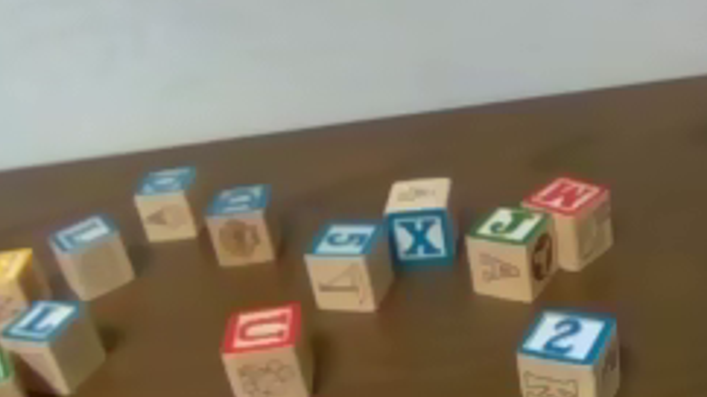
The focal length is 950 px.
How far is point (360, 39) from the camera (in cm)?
60.1
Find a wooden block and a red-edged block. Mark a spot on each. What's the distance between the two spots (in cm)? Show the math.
Wooden block: at (571, 342), depth ≈ 34.2 cm
Red-edged block: at (267, 328), depth ≈ 38.5 cm
Gap across the image ≈ 11.5 cm
Depth gap = 38.5 - 34.2 = 4.3 cm
Distance = √(gap across the image² + depth gap²) = √(11.5² + 4.3²) = 12.3 cm
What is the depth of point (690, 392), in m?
0.354
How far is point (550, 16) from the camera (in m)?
0.585
